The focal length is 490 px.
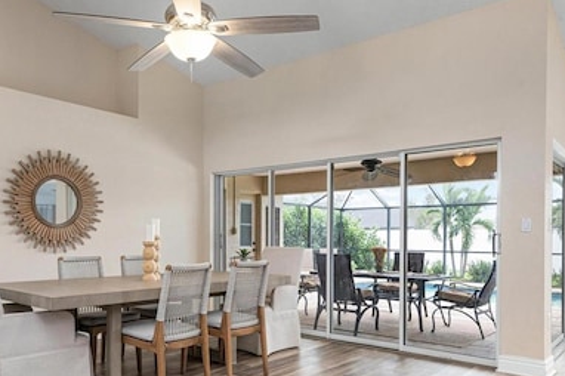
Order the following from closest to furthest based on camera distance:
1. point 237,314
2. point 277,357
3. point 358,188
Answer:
1. point 237,314
2. point 277,357
3. point 358,188

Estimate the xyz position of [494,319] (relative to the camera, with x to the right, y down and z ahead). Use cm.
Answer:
(192, 120, 454)

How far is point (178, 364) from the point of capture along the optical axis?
4.03 m

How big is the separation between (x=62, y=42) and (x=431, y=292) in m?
4.73

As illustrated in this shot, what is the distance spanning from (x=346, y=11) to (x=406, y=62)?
74 centimetres

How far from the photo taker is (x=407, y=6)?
4602mm

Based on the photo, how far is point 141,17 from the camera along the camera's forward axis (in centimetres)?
516

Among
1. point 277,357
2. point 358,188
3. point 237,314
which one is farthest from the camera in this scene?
point 358,188

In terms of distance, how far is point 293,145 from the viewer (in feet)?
18.6

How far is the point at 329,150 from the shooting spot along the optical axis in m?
5.39

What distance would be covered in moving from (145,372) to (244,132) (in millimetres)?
3258

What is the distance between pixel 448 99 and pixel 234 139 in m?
2.65

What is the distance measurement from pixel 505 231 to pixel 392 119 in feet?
4.86

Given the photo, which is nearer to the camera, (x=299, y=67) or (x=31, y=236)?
(x=31, y=236)

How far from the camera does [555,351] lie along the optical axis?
4667 millimetres

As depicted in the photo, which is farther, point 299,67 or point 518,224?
point 299,67

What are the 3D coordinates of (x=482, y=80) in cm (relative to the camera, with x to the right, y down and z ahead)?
(169, -90, 444)

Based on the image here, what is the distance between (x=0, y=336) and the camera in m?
2.70

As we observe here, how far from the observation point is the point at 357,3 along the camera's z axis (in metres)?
4.66

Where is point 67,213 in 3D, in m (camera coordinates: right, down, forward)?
(-2.24, 0.27, 4.99)

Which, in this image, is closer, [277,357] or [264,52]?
[277,357]

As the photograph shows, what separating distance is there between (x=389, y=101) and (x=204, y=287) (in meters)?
2.74

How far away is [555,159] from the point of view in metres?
4.81
